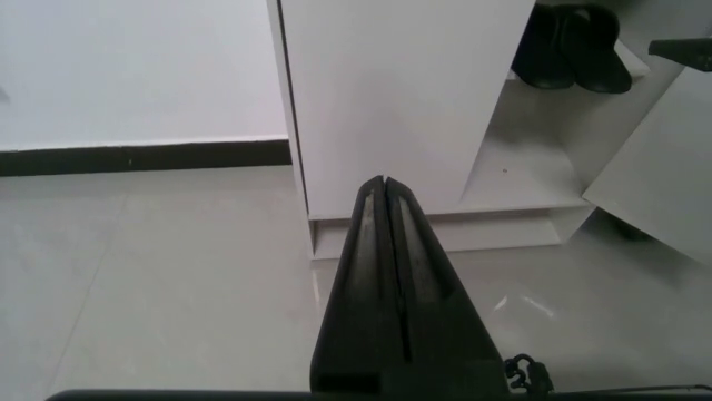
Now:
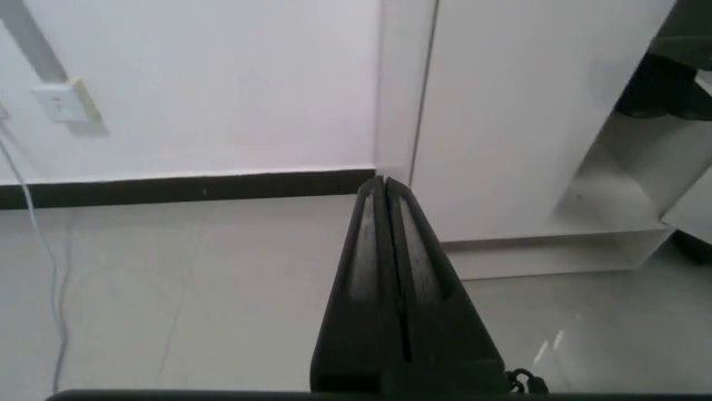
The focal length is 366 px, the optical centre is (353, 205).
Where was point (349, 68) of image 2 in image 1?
[258, 30]
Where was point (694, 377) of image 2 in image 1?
[602, 352]
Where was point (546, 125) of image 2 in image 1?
[434, 95]
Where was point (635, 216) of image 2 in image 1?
[558, 192]
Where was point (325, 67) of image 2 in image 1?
[232, 29]
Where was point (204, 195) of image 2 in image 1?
[127, 166]
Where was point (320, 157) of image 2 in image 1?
[245, 126]
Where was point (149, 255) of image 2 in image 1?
[67, 228]
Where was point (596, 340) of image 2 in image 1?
[513, 316]
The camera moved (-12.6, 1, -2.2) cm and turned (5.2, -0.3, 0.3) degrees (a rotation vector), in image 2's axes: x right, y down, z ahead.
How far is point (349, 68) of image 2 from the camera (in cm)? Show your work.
Same point in image 1: (258, 30)
Lens distortion: small
With the camera's turn undone = (258, 30) rotated by (-5.2, 0.3, -0.3) degrees = (263, 70)
Disparity in x = 263 − 349 = -86 px
Pixels from centre = 263 − 353 = -90 px
Depth = (focal length × move right − pixels from centre × move ahead) / disparity = (366 × (-12.6) − (-90) × (-2.2)) / (-86) = (-4611.6 − 198) / (-86) = -4809.6 / (-86) = 55.9 cm
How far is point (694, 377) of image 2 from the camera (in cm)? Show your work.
Same point in image 1: (602, 352)
Lens distortion: small
With the camera's turn undone = (602, 352) rotated by (-5.2, 0.3, -0.3) degrees = (616, 391)
Disparity in x = 616 − 694 = -78 px
Pixels from centre = 616 − 353 = 263 px
Depth = (focal length × move right − pixels from centre × move ahead) / disparity = (366 × (-12.6) − 263 × (-2.2)) / (-78) = (-4611.6 − (-578.6)) / (-78) = -4033 / (-78) = 51.7 cm
